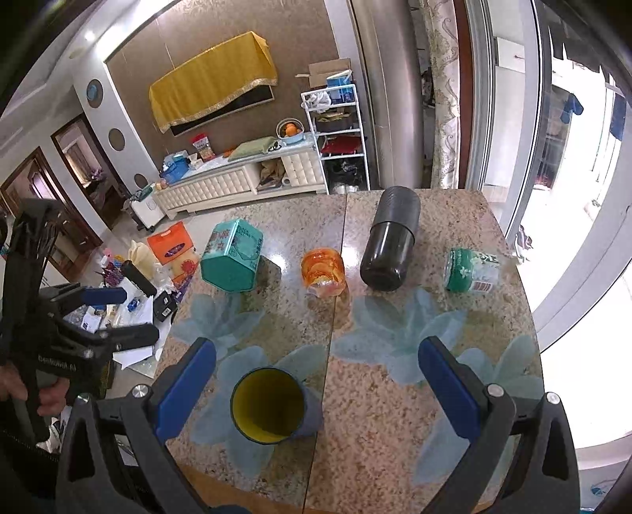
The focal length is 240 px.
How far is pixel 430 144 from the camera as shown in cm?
140.8

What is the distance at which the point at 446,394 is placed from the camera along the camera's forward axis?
0.080 meters

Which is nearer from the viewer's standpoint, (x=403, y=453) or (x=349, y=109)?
(x=403, y=453)

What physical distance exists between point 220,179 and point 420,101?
5.435 ft

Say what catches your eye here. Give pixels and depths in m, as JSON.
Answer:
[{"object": "green can", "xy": [470, 271], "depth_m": 0.285}, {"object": "teal hexagonal tin", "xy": [233, 257], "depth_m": 0.362}, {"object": "orange jar", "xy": [322, 273], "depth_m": 0.343}, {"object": "table", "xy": [395, 395], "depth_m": 0.267}, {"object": "black flask", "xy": [389, 245], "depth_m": 0.335}]

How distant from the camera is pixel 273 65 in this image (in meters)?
1.267

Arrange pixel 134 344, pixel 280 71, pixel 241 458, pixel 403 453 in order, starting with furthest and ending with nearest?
pixel 280 71, pixel 241 458, pixel 403 453, pixel 134 344

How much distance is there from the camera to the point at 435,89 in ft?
3.158

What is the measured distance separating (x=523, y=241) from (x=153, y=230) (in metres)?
3.283

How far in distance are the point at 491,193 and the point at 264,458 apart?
1926 mm

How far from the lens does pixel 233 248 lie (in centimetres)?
36.8

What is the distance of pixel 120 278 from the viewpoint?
3.622 ft

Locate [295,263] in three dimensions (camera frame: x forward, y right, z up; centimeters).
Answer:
(44.5, -4.2, 1.0)

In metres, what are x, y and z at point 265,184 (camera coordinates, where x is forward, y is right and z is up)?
(1.954, -0.449, 0.726)

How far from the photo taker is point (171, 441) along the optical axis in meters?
0.270

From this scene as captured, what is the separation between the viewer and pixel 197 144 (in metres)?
1.820

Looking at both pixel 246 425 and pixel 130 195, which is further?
pixel 130 195

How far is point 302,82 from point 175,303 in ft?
5.467
